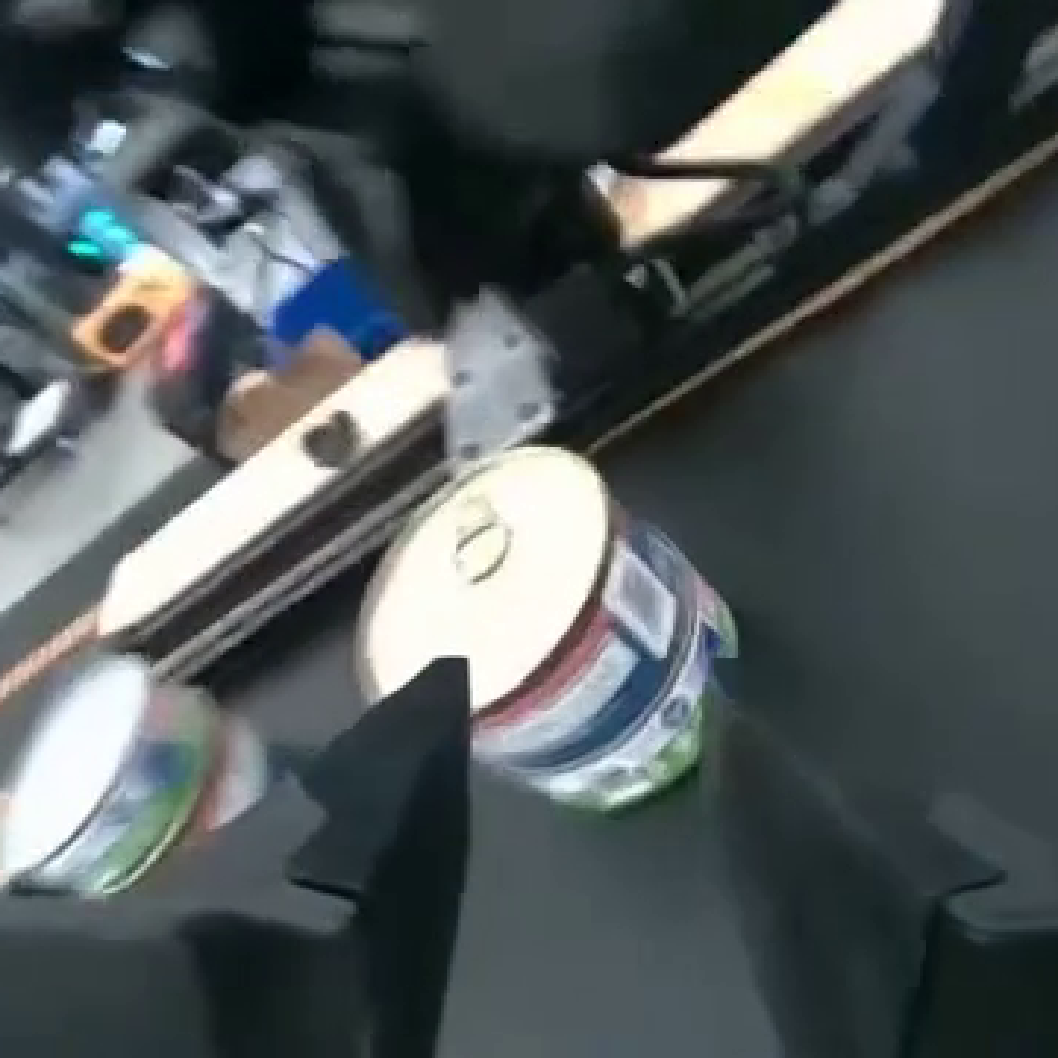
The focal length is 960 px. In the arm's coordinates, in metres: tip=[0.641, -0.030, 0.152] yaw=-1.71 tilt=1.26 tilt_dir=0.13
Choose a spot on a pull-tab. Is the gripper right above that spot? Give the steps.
Pull-tab: at (480, 548)
Spot straight below the gripper: (1024, 1051)
Gap right in the picture: about -0.076 m
Gap up in the picture: about 0.128 m
Picture right, in the arm's axes = (cos(yaw), sin(yaw)) = (cos(-1.71), sin(-1.71)) = (-0.139, -0.990)
Picture up, in the arm's axes = (-sin(yaw), cos(yaw)) = (0.990, -0.139)
Move = gap right * picture right + gap up * picture up = -0.076 * (-0.139, -0.990) + 0.128 * (0.990, -0.139) = (0.137, 0.057) m
Target = tip + move = (0.641, -0.030) + (0.137, 0.057) = (0.778, 0.027) m
Distance to move = sqrt(0.137^2 + 0.057^2) = 0.148 m
Lined up (within 0.02 m)? 0.148 >= 0.02, so no
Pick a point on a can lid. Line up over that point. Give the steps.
Can lid: at (74, 753)
Spot straight below the gripper: (1024, 1051)
Gap right in the picture: about -0.275 m
Gap up in the picture: about 0.140 m
Picture right, in the arm's axes = (cos(yaw), sin(yaw)) = (cos(-1.71), sin(-1.71)) = (-0.139, -0.990)
Picture up, in the arm's axes = (-sin(yaw), cos(yaw)) = (0.990, -0.139)
Move = gap right * picture right + gap up * picture up = -0.275 * (-0.139, -0.990) + 0.140 * (0.990, -0.139) = (0.177, 0.253) m
Target = tip + move = (0.641, -0.030) + (0.177, 0.253) = (0.818, 0.223) m
Distance to move = sqrt(0.177^2 + 0.253^2) = 0.309 m
Lined up before the move (within 0.02 m)? 0.309 >= 0.02, so no
